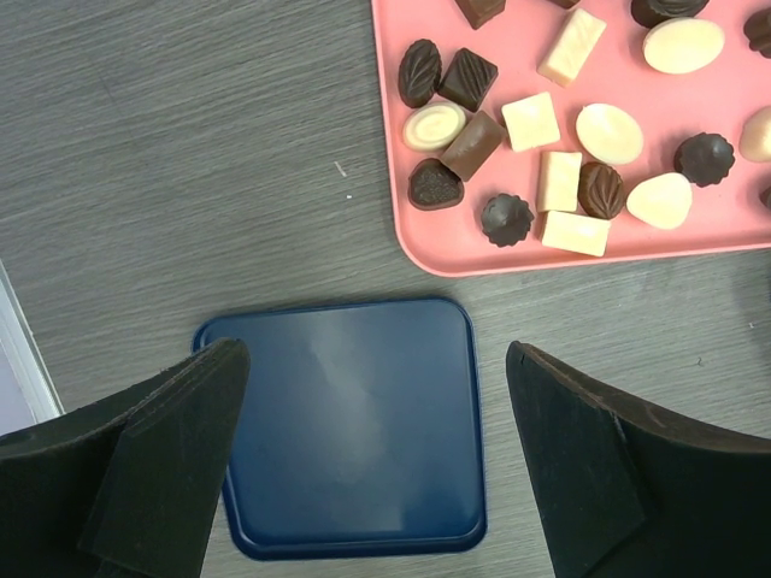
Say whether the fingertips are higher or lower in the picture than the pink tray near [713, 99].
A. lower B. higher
A. lower
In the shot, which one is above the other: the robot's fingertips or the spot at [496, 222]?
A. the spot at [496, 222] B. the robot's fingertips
A. the spot at [496, 222]
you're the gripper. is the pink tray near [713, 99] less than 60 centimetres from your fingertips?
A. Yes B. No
A. Yes
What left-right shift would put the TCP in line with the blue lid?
1.7 centimetres left
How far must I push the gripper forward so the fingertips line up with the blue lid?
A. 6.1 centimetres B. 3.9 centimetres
B. 3.9 centimetres
